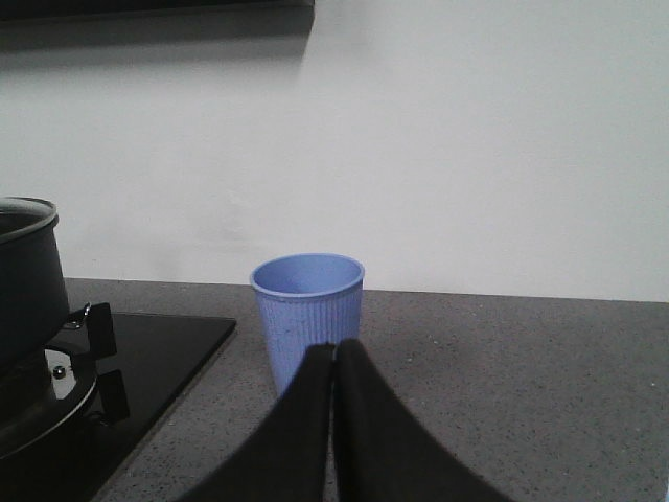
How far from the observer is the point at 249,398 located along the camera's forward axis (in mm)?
405

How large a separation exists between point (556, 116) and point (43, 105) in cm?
56.5

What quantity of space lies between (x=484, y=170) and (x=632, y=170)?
137 millimetres

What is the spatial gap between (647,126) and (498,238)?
172mm

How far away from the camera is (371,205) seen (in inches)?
22.21

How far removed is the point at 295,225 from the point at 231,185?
86mm

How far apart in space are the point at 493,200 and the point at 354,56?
20.5 cm

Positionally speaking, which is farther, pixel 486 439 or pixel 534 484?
pixel 486 439

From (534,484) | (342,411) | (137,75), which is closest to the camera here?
(342,411)

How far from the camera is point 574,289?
55.1 cm

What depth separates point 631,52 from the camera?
1.532 feet

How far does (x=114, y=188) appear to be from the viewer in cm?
61.9

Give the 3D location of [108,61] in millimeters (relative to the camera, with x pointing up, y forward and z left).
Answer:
(197, 569, 254)

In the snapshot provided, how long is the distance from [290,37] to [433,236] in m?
0.258

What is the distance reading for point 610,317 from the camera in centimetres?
50.5

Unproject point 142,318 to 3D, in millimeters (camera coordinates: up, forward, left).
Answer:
(-81, 534, 203)

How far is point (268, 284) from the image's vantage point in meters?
0.381

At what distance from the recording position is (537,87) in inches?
19.38

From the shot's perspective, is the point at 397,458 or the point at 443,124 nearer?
the point at 397,458

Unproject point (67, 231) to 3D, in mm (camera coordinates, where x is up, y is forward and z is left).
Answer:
(11, 653, 343)

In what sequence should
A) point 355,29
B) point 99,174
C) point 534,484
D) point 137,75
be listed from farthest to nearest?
point 99,174 > point 137,75 > point 355,29 > point 534,484

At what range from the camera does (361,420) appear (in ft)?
0.243
